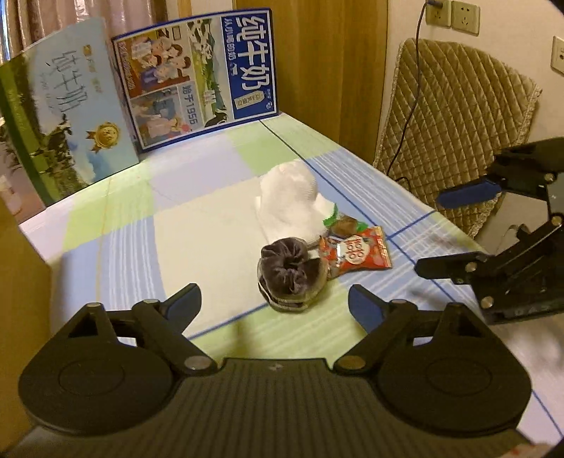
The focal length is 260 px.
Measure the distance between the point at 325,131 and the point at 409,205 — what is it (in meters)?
0.518

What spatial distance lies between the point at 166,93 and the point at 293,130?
238 millimetres

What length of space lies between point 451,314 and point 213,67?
0.474 m

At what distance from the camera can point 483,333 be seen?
0.060 m

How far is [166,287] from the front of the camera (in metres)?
0.229

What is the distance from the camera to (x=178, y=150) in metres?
0.429

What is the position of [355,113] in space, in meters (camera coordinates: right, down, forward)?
(0.258, -0.353, 0.766)

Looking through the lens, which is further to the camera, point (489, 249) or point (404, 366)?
point (489, 249)

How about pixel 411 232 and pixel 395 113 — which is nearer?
pixel 411 232

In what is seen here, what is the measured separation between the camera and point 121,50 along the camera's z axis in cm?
30.0

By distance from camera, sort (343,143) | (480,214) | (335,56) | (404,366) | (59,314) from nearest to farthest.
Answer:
(404,366), (59,314), (480,214), (335,56), (343,143)

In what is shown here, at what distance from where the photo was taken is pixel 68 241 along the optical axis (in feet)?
0.911

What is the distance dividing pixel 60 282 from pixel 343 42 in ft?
2.630

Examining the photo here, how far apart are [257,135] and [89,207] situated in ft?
1.009

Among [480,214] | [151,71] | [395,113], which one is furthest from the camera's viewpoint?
[395,113]

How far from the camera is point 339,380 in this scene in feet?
0.176

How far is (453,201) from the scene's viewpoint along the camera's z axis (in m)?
0.177

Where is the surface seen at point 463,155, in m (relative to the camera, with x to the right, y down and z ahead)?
(0.488, -0.175, 0.537)

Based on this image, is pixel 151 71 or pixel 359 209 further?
pixel 151 71

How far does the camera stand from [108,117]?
1.084ft

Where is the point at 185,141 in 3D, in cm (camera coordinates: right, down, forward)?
(-16.7, -15.0, 45.1)

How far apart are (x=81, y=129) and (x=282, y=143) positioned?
33.6 centimetres

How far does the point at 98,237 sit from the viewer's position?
0.281 m
